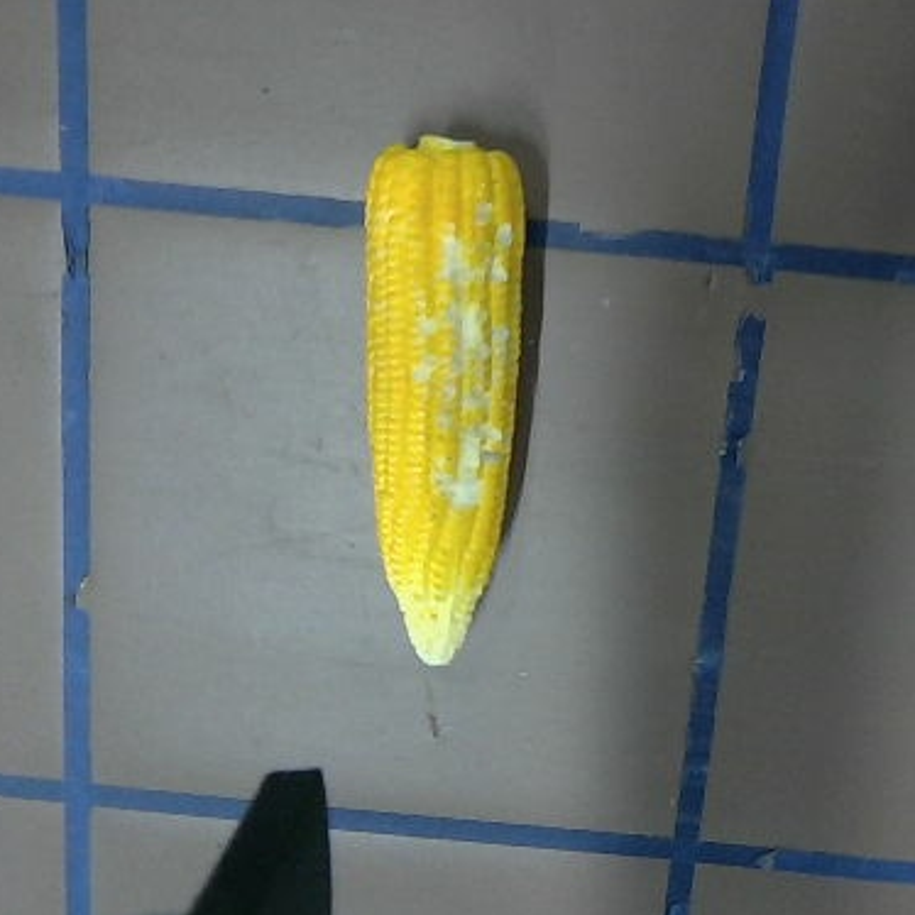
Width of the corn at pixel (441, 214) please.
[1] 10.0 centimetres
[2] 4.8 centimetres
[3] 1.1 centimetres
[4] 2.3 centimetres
[2] 4.8 centimetres
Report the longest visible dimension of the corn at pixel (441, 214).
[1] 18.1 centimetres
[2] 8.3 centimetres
[1] 18.1 centimetres
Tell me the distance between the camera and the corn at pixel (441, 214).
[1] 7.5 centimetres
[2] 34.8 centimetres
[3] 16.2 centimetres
[2] 34.8 centimetres
